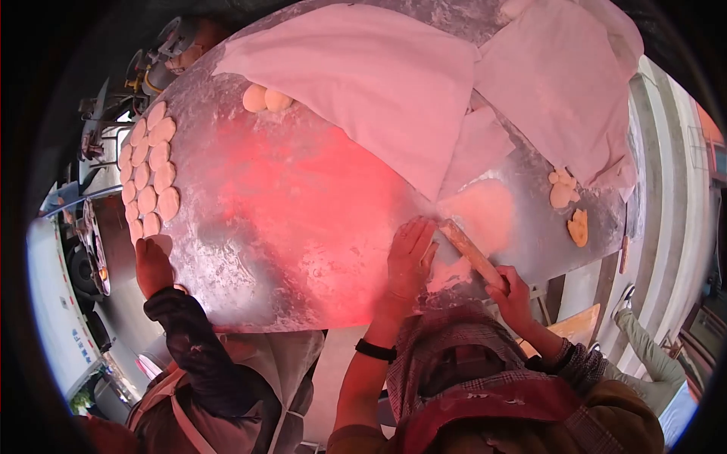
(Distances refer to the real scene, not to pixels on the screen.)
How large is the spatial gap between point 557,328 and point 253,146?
126.6cm

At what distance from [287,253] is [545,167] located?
58.0 centimetres

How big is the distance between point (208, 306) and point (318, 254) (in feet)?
1.42

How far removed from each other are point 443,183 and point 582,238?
370 millimetres

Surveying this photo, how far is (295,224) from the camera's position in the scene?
449 mm

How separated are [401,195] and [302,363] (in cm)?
65.7

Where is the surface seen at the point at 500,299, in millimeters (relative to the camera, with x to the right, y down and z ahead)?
(210, 106, 374)

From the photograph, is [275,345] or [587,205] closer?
[587,205]

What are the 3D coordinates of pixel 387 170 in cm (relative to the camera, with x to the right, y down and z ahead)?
(0.6, -12.9, 41.4)

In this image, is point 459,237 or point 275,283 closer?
point 459,237

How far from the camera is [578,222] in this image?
1.286 ft

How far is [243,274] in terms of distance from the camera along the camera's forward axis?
48.7 cm

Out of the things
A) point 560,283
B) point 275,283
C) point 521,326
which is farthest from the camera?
point 560,283

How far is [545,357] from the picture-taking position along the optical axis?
30.5 centimetres

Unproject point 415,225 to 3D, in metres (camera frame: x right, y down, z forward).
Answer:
(0.056, -0.026, 0.409)

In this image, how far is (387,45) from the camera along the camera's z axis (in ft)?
0.94

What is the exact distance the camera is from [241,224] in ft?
1.50

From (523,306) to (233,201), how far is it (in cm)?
63.4

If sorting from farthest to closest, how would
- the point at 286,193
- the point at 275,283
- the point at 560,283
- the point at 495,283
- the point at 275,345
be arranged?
the point at 560,283, the point at 275,345, the point at 275,283, the point at 286,193, the point at 495,283

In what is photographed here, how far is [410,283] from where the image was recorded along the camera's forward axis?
1.292 ft

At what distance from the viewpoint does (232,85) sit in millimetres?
365

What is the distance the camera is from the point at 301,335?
2.627ft

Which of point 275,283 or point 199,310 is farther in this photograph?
point 275,283
